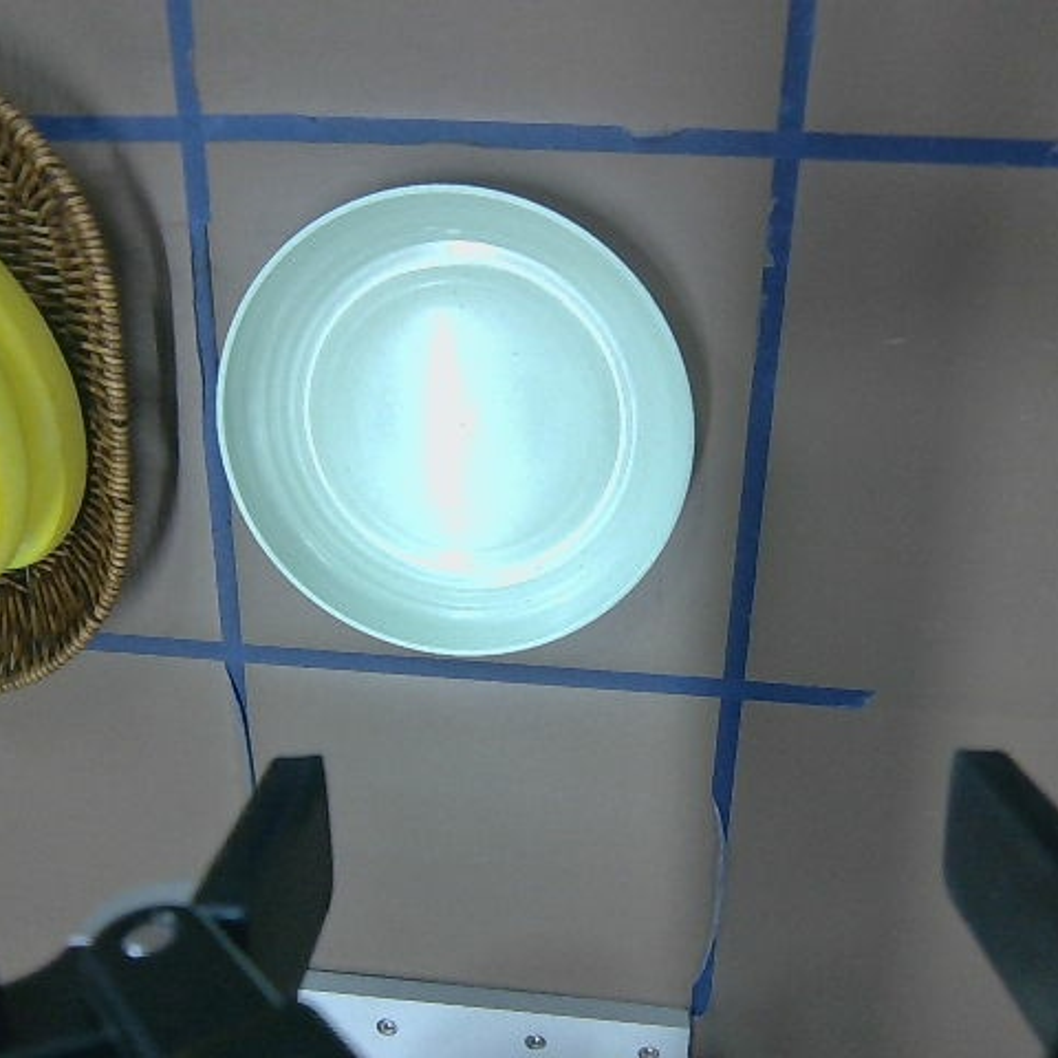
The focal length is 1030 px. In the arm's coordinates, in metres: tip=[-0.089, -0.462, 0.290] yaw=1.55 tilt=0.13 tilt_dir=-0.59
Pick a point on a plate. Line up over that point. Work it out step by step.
Plate: pixel (459, 424)
Spot straight below the gripper: (651, 409)
Error right in the picture ≈ -0.081 m
Error up in the picture ≈ -0.008 m
Picture right, in the arm's axes = (cos(yaw), sin(yaw)) = (cos(1.55), sin(1.55)) = (0.021, 1.000)
Picture up, in the arm's axes = (-sin(yaw), cos(yaw)) = (-1.000, 0.021)
Move = error right * picture right + error up * picture up = -0.081 * (0.021, 1.000) + (-0.008) * (-1.000, 0.021) = (0.006, -0.081) m
Goal = tip + move = (-0.089, -0.462) + (0.006, -0.081) = (-0.083, -0.543) m
Distance to move = sqrt(0.006^2 + (-0.081)^2) = 0.081 m
Lined up before the move (within 0.02 m)? 0.081 >= 0.02, so no
